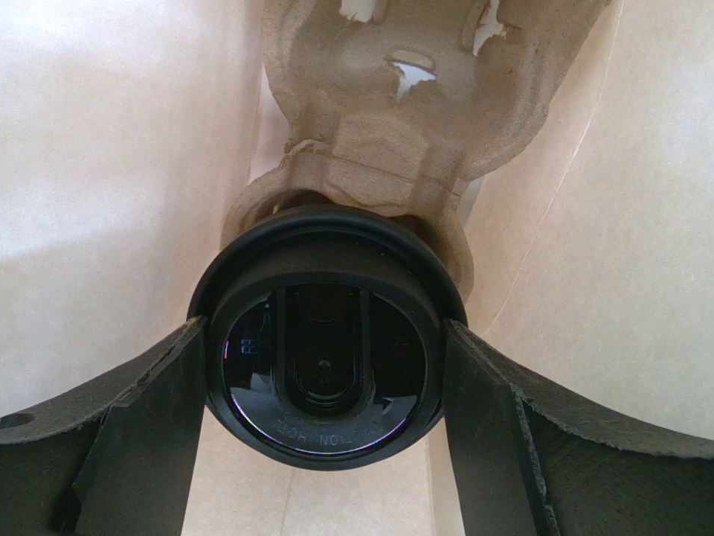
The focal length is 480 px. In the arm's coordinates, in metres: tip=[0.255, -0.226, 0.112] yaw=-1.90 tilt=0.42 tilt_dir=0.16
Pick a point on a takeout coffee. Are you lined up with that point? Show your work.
Takeout coffee: pixel (326, 362)
Where the gripper would land: (327, 334)
Offset right in the picture ≈ 0.002 m
Offset up in the picture ≈ -0.003 m
Picture right, in the arm's axes = (cos(yaw), sin(yaw)) = (cos(-1.90), sin(-1.90)) = (-0.323, -0.946)
Picture up, in the arm's axes = (-sin(yaw), cos(yaw)) = (0.946, -0.323)
Move = offset right × picture right + offset up × picture up = 0.002 × (-0.323, -0.946) + (-0.003) × (0.946, -0.323) = (-0.003, -0.001) m
Goal = tip + move = (0.255, -0.226) + (-0.003, -0.001) = (0.252, -0.227) m
Length of the move = √((-0.003)² + (-0.001)²) = 0.003 m
Lined up (within 0.02 m)? 0.003 < 0.02, so yes
